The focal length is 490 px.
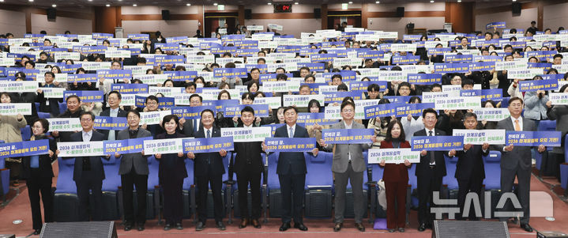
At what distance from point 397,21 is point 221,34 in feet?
37.0

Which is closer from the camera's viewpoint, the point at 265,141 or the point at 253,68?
the point at 265,141

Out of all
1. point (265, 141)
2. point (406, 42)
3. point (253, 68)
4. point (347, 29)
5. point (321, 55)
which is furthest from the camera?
point (347, 29)

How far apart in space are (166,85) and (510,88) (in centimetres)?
722

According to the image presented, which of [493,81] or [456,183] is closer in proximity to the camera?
[456,183]

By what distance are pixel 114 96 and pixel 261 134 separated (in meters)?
2.90

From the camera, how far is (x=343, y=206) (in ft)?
21.9

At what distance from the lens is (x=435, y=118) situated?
6504mm

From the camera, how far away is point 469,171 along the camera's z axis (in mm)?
6520

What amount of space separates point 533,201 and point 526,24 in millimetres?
21156

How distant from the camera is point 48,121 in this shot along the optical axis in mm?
7039

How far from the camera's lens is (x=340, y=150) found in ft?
21.5

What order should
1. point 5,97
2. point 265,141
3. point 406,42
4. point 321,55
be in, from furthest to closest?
point 406,42
point 321,55
point 5,97
point 265,141

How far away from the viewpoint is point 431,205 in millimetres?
6648

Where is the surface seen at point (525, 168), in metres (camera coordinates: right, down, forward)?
(3.20, 0.66, 6.52)

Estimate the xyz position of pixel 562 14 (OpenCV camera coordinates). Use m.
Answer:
(13.46, -5.05, 23.81)

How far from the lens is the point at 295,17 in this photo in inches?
1135

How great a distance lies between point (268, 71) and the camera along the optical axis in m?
11.7

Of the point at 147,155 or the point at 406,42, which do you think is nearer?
the point at 147,155

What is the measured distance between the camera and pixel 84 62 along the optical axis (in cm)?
1179

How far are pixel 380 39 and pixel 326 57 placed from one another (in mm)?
5692

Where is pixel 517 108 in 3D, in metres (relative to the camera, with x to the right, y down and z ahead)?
(3.19, -0.14, 6.73)

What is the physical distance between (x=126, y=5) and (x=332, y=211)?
24.1 m
